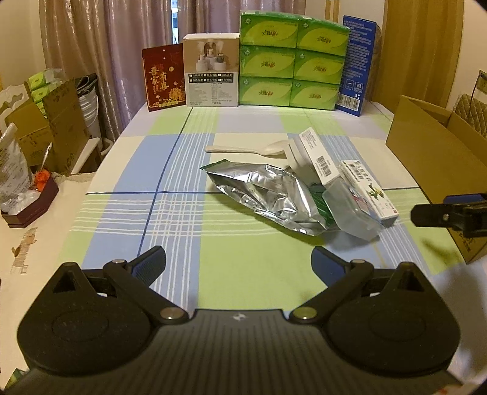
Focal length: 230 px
Query: Give your best guess for how wide the silver foil pouch is.
[A] 10 cm [B] 4 cm [C] 15 cm [D] 6 cm
Result: D
Query: When you look at this picture and think about how far things are from the camera, which would you say is nearer, the silver foil pouch or the tall blue carton?
[A] the silver foil pouch [B] the tall blue carton
Result: A
Query: Can you measure the white spoon at 274,148 to the tall blue carton at 359,74?
[A] 9 cm [B] 36 cm [C] 18 cm [D] 4 cm
Result: B
Query: How far into the scene is the white spoon at 274,148, counting from the camera?
[A] 20 cm [B] 38 cm
Result: B
